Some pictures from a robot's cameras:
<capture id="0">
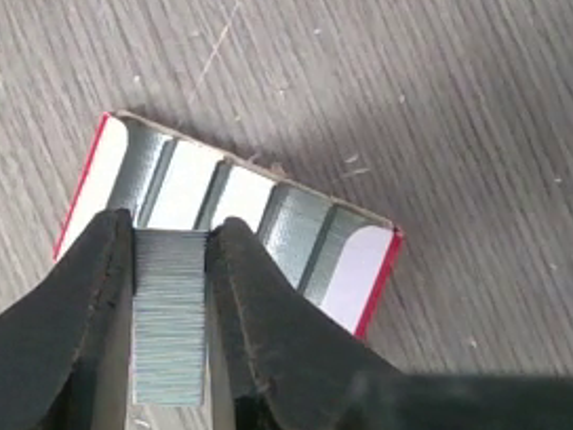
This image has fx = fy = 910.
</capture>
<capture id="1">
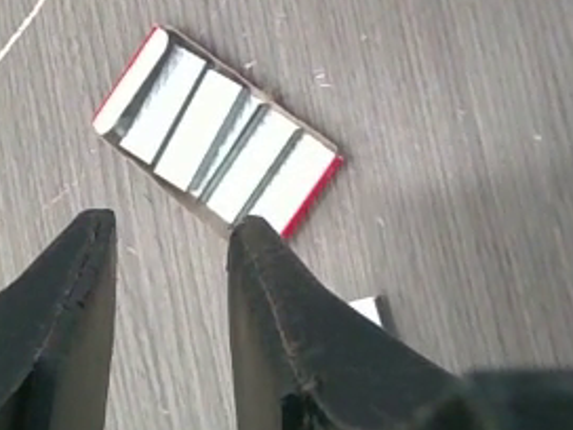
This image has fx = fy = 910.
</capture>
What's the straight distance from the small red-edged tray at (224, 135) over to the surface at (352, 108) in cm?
3.9 cm

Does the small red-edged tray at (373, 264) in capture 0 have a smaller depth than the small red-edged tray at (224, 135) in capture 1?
yes

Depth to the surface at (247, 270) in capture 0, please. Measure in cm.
11.5 cm

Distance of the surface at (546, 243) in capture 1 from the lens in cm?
25.8 cm

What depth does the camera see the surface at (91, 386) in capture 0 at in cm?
8.2 cm

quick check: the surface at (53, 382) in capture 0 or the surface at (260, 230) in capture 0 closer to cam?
the surface at (53, 382) in capture 0

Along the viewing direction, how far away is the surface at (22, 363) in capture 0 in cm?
8.4 cm

